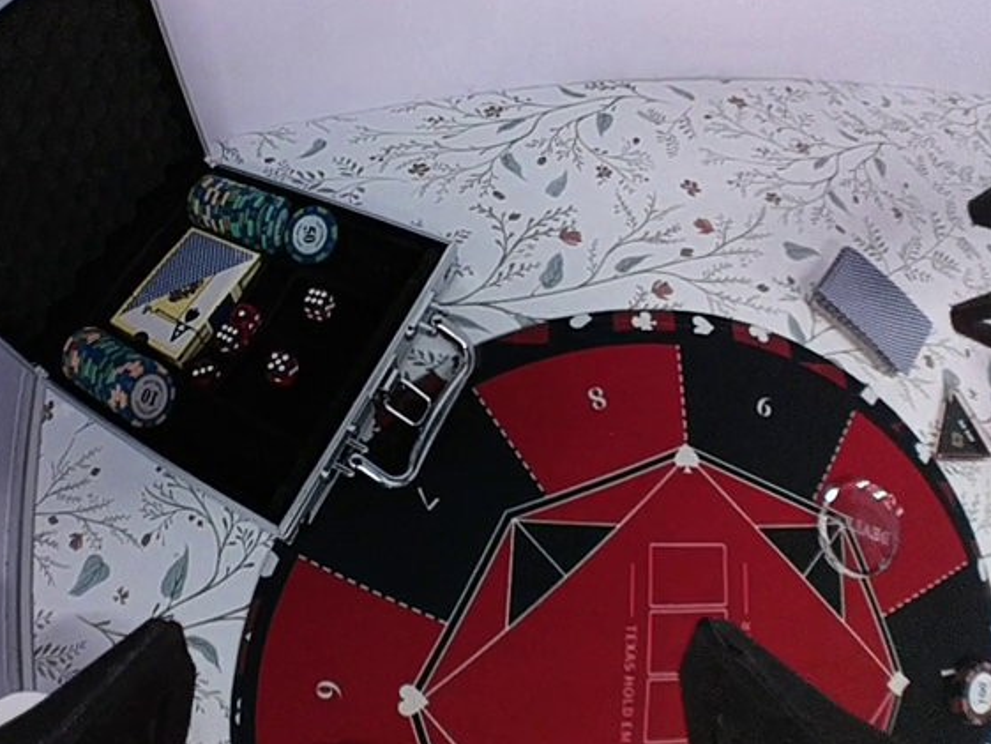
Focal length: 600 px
I want to know the distance between the gripper fingertips and the small black triangle at (536, 575). Roughly is fine. Answer: 223 mm
